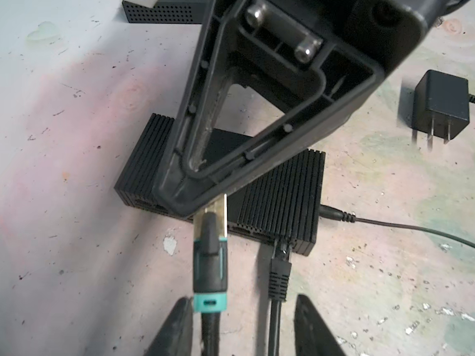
Poking the square wall adapter so it moves away from the image's vertical centre line: left or right side?

left

With 12 o'clock as straight ahead, which is closer to the direction of the square wall adapter for a viewer in front of the camera looking back at it: 9 o'clock or 3 o'clock?

9 o'clock

